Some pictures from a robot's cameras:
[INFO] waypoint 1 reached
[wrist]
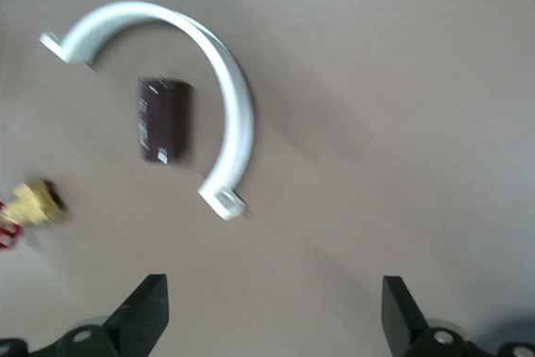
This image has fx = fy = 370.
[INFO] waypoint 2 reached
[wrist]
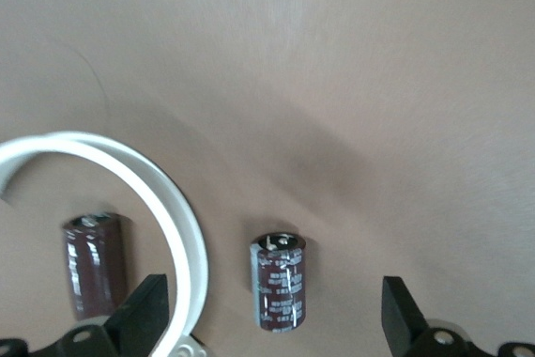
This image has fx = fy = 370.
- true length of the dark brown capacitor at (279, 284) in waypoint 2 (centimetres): 5.3
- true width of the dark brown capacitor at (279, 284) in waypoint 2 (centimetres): 2.9
